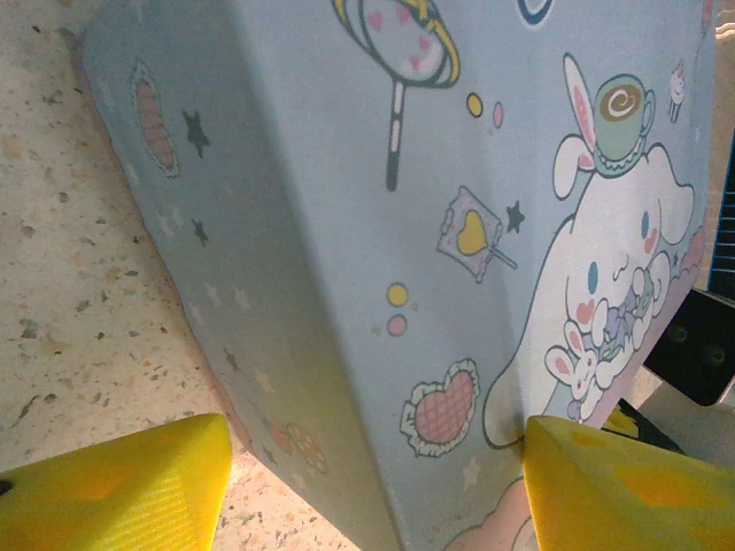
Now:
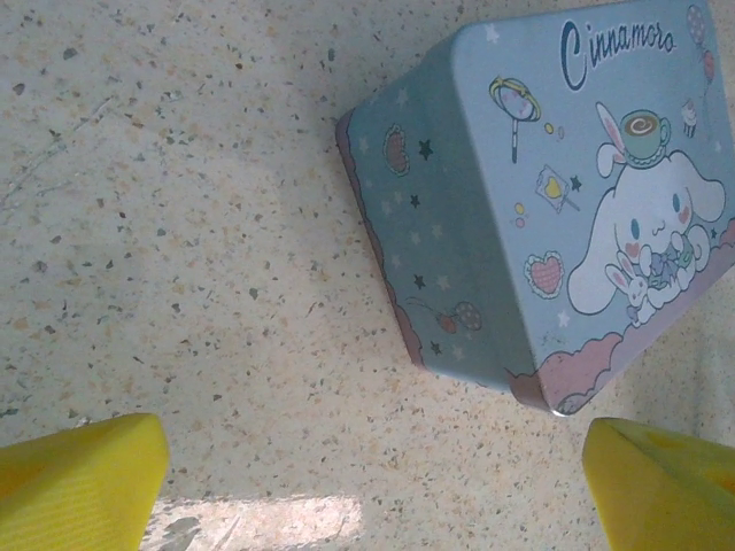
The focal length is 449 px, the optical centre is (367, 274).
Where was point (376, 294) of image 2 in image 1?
[174, 357]
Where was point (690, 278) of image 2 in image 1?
[645, 329]
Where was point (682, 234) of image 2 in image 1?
[645, 270]
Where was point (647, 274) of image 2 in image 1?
[598, 344]
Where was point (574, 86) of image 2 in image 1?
[532, 15]
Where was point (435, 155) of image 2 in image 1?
[215, 152]
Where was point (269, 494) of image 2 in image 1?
out of view
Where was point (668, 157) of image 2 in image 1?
[646, 156]
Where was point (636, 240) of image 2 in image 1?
[592, 295]
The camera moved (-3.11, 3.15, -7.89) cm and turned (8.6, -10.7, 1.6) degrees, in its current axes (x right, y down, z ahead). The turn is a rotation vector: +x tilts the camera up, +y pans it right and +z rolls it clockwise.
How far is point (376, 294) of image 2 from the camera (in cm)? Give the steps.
In image 1: (174, 357)
Lens distortion: small
Without the rotation = (174, 357) rotated by (-8.6, 10.7, -1.6) degrees = (265, 426)
Disparity in y = 426 − 294 = 132 px
Pixels from centre = 426 − 274 = 152 px
Depth = (focal length × move down − pixels from centre × move ahead) / disparity = (449 × 3.15 − 152 × (-7.89)) / 132 = (1414.35 − (-1199.28)) / 132 = 2613.63 / 132 = 19.8 cm
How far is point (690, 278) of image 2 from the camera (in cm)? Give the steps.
In image 1: (645, 329)
Lens distortion: small
Without the rotation = (645, 329) rotated by (-8.6, 10.7, -1.6) degrees = (793, 403)
Disparity in y = 403 − 278 = 125 px
Pixels from centre = 403 − 274 = 129 px
Depth = (focal length × move down − pixels from centre × move ahead) / disparity = (449 × 3.15 − 129 × (-7.89)) / 125 = (1414.35 − (-1017.81)) / 125 = 2432.16 / 125 = 19.5 cm
